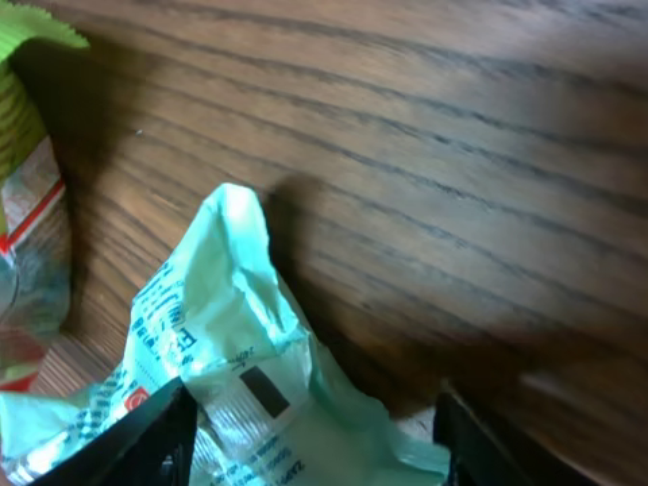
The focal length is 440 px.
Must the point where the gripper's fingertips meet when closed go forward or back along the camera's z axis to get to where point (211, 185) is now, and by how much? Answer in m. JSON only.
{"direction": "forward", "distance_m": 0.029}

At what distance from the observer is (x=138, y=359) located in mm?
93

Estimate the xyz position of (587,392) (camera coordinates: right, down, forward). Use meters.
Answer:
(0.053, 0.030, 0.089)

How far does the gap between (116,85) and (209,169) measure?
45mm

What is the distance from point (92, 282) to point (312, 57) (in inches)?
4.61

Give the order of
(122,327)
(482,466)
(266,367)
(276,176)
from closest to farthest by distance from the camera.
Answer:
(482,466), (266,367), (276,176), (122,327)

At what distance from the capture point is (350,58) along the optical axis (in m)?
0.098

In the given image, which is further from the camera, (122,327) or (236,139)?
(122,327)

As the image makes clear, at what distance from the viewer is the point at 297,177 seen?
110 millimetres

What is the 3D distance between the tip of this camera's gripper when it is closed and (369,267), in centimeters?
3.3

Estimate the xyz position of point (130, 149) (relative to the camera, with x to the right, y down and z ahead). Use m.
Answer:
(-0.062, -0.030, 0.137)

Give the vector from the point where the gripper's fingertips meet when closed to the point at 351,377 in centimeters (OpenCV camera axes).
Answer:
(0.9, 0.0, 1.9)

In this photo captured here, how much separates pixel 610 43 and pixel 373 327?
0.244ft

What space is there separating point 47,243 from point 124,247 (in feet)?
0.082

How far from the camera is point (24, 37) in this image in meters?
0.095

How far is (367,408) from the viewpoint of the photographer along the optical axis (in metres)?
0.097

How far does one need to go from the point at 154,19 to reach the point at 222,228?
0.229 ft

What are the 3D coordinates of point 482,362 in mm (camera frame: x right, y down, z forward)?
(35, 26, 97)

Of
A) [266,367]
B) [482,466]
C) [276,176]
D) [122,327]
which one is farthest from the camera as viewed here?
[122,327]

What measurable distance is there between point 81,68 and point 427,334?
0.135 metres

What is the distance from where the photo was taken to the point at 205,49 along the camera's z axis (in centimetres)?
11.6

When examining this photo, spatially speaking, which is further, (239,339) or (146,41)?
(146,41)

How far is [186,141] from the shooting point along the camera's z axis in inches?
4.93

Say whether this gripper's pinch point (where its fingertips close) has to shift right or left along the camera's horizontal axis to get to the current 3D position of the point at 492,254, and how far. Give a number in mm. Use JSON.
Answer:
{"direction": "right", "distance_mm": 37}

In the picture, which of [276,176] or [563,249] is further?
[276,176]

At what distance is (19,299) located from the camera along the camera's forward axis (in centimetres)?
14.1

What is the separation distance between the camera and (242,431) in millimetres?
85
